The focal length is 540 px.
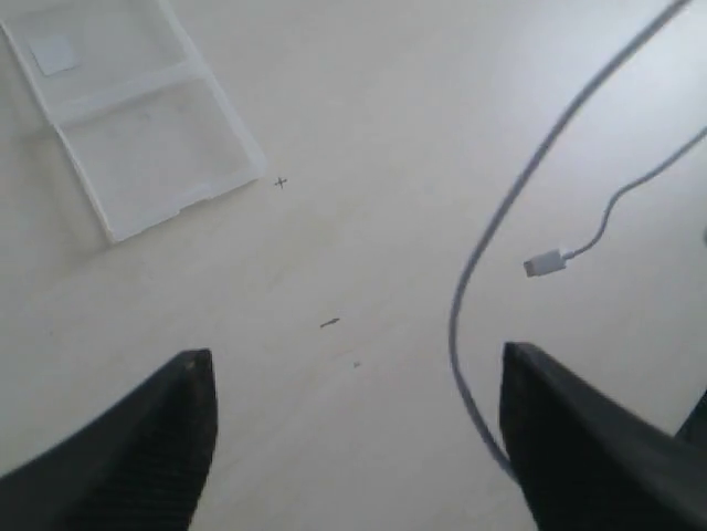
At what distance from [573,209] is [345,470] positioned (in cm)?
26.7

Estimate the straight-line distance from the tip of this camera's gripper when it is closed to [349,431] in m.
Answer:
0.237

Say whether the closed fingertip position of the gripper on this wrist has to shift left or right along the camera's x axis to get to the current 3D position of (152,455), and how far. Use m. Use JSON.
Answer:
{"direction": "left", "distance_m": 0.033}

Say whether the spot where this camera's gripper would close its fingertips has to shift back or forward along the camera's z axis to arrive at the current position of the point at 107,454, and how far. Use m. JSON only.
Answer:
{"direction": "back", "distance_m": 0.043}

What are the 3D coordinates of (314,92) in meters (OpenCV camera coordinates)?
(-0.029, -0.115, 0.423)

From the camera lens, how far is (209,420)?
0.114m

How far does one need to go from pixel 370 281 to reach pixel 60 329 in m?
0.195

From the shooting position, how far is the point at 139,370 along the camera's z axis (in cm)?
32.7

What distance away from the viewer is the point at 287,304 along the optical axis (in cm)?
36.0

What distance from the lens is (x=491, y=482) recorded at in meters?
0.348

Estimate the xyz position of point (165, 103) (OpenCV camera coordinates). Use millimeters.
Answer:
(-133, -98, 391)

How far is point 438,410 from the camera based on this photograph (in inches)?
14.05

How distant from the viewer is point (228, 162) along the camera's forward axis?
1.266 ft

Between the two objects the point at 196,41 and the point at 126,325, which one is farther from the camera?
the point at 196,41

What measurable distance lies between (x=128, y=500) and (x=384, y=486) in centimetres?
28.4

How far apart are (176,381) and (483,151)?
0.379m

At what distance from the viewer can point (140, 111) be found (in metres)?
0.385

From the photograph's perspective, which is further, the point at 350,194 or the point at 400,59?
the point at 400,59

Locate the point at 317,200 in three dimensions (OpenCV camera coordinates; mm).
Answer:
(-25, -29, 391)

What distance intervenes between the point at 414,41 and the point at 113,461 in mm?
443

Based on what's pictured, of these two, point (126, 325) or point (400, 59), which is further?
point (400, 59)

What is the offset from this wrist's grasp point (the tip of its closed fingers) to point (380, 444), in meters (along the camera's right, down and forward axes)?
(0.016, 0.095, 0.222)

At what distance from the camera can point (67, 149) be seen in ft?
1.193

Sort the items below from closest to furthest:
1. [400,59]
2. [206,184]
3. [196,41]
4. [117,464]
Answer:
[117,464] < [206,184] < [196,41] < [400,59]

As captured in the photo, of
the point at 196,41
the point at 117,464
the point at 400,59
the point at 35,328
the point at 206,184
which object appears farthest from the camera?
the point at 400,59

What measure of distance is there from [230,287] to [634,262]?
312 mm

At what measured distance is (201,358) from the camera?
0.361 feet
